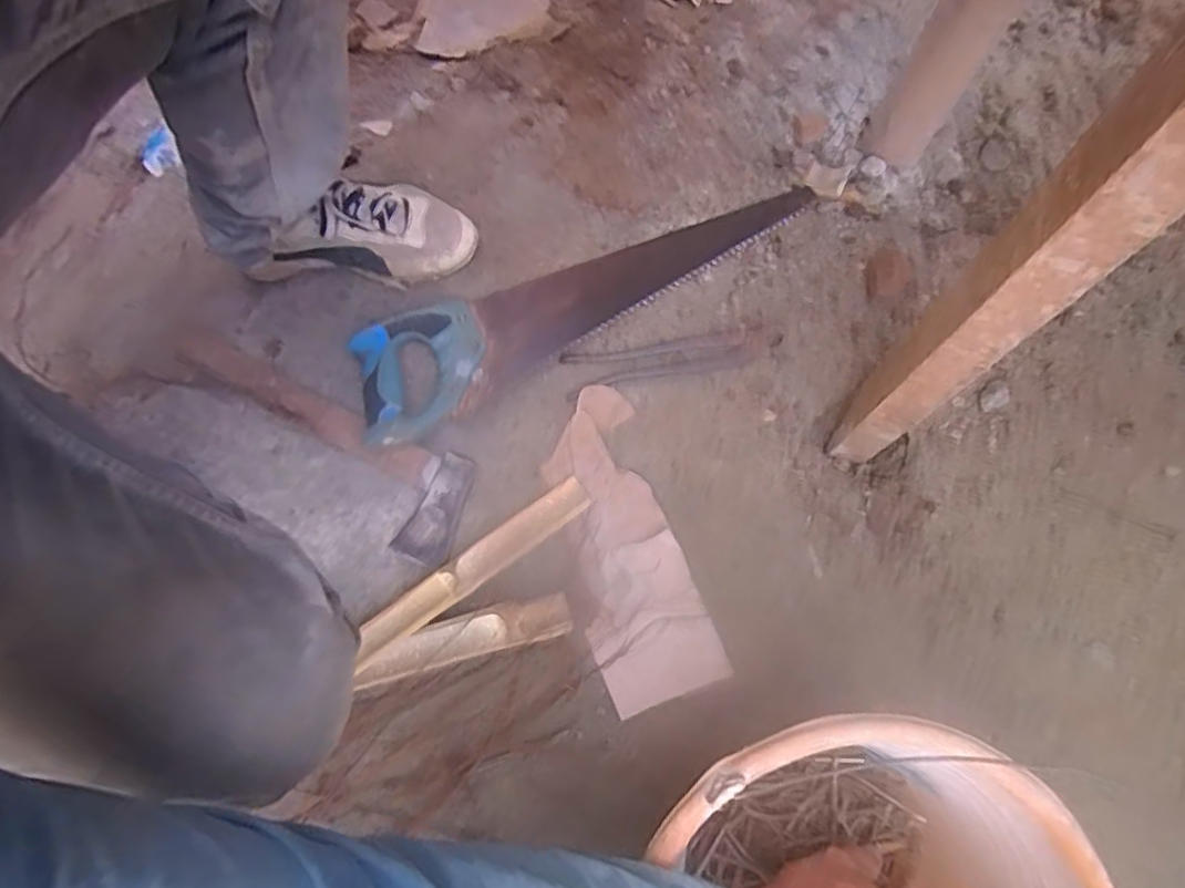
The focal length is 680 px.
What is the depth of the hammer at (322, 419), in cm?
62.6
